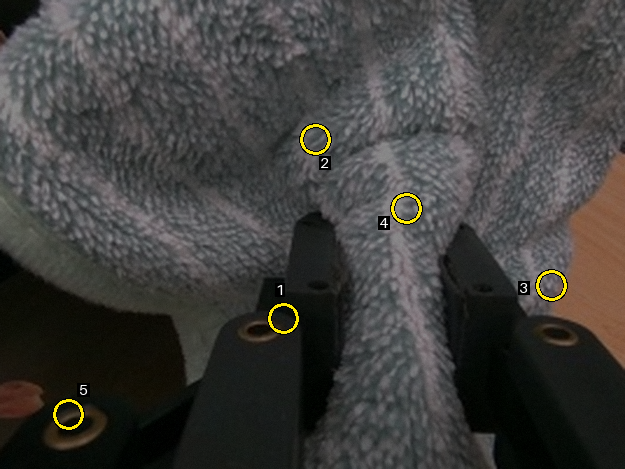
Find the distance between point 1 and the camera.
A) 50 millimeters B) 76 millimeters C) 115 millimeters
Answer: B
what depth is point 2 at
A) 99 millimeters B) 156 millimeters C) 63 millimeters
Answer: A
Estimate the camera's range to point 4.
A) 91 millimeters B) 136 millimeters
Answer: A
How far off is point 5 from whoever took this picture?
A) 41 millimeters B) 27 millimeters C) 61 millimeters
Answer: C
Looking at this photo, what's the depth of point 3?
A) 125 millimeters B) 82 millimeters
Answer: A
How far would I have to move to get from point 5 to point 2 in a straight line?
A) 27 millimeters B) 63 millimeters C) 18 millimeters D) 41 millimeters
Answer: B
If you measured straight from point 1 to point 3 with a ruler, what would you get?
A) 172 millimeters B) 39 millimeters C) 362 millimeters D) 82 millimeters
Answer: D
